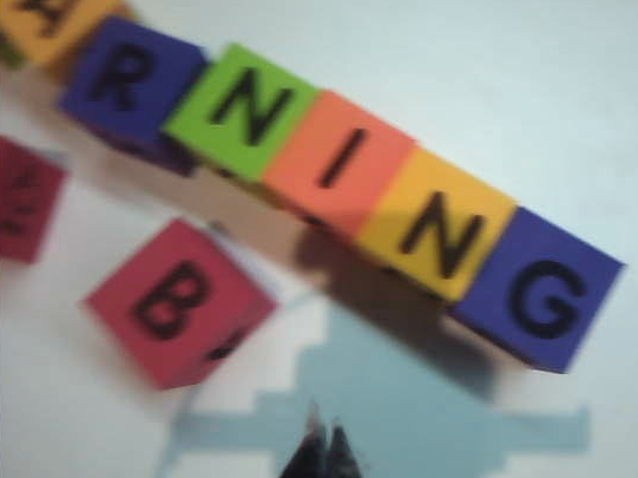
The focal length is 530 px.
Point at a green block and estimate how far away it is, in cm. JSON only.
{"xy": [245, 104], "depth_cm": 24.0}
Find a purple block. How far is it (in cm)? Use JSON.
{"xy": [533, 298], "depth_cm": 21.8}
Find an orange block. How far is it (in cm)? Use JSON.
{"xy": [342, 156], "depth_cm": 23.4}
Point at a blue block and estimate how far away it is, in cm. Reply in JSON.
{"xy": [132, 74], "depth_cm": 24.5}
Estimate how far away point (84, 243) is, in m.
0.279
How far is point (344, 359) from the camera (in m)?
0.263
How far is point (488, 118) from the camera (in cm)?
29.0
